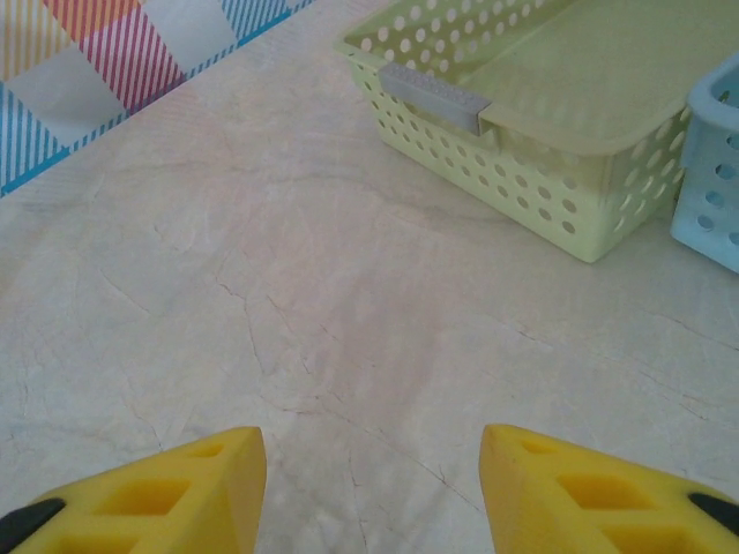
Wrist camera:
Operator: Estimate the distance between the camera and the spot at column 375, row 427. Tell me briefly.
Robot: Maybe 21.6 cm.
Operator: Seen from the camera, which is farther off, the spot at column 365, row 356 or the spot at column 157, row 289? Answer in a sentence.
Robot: The more distant is the spot at column 157, row 289.
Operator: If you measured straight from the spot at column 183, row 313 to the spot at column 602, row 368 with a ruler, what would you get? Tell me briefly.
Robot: Close to 24.9 cm.
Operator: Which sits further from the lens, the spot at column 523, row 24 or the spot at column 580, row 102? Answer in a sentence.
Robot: That's the spot at column 523, row 24.
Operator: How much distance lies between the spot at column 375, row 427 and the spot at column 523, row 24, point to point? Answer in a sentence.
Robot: It's about 34.5 cm.
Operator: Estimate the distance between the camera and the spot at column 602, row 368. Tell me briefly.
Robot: Roughly 20.2 cm.
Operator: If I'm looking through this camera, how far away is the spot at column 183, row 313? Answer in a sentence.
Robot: It's roughly 30.1 cm from the lens.
